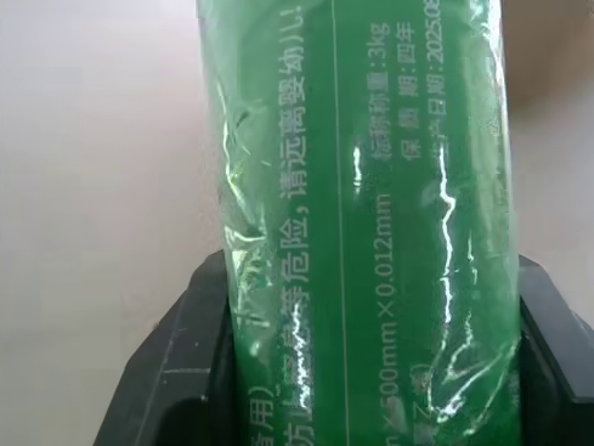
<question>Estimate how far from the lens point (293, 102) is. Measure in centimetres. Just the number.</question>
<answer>6.1</answer>
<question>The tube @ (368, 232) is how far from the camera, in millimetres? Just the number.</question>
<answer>58</answer>
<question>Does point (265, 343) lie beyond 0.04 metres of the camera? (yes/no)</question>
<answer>yes</answer>
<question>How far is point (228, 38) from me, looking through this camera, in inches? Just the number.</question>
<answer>2.6</answer>
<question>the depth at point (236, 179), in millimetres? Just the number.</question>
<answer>66</answer>
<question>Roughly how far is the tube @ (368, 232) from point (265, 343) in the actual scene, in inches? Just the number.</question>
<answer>0.8</answer>
